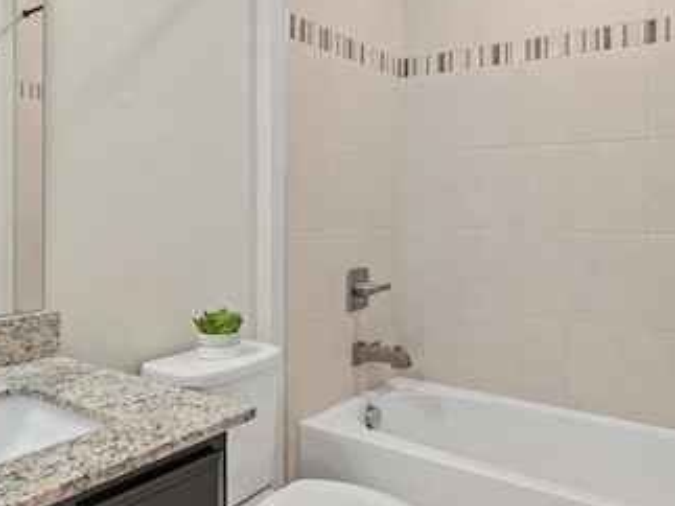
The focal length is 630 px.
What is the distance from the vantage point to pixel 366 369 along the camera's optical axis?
100.0 inches

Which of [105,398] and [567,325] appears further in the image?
[567,325]

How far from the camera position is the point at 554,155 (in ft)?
7.89

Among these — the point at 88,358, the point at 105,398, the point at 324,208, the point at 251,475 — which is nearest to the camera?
the point at 105,398

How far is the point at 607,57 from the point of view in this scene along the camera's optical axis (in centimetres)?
229

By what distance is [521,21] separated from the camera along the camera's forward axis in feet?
7.97

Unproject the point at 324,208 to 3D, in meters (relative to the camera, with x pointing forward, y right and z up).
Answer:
(2.21, -0.05, 0.16)

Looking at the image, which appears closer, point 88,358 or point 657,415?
point 88,358

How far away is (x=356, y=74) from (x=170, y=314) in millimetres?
1214

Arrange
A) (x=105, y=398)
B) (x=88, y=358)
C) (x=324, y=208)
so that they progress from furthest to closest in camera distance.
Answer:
1. (x=324, y=208)
2. (x=88, y=358)
3. (x=105, y=398)

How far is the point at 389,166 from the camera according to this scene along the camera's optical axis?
2.64 metres

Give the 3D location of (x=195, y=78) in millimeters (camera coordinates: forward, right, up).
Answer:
(1717, -407, 497)

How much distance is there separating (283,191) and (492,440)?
1238 mm

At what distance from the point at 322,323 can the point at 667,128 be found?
4.24 feet

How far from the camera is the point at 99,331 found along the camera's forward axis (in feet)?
4.79

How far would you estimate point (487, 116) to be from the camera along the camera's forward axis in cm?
253

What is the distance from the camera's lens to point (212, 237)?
5.94 feet

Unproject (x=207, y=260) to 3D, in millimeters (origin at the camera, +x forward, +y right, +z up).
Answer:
(1798, -384, -20)

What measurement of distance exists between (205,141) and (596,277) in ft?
4.77

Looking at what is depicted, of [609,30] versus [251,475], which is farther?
[609,30]

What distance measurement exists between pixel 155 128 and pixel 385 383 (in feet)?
4.93

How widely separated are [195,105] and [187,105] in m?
0.04

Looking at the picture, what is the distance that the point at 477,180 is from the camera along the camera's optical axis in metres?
2.56
